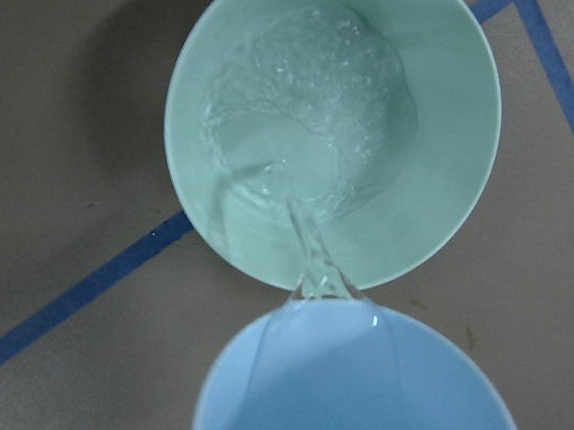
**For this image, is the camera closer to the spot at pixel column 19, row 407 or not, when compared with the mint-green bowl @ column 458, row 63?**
no

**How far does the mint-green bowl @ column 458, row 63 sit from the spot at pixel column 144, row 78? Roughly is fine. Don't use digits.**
twelve centimetres

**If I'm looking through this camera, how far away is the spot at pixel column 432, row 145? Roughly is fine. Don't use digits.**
twenty centimetres

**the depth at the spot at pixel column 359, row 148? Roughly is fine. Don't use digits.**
twenty-two centimetres

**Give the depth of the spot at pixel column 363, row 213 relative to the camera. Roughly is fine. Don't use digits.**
twenty-one centimetres

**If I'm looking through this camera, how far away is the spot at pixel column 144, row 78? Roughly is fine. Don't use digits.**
twenty centimetres

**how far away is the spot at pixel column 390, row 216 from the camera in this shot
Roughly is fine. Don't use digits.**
twenty-one centimetres

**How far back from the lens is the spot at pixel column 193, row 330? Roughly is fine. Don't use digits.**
twenty-three centimetres

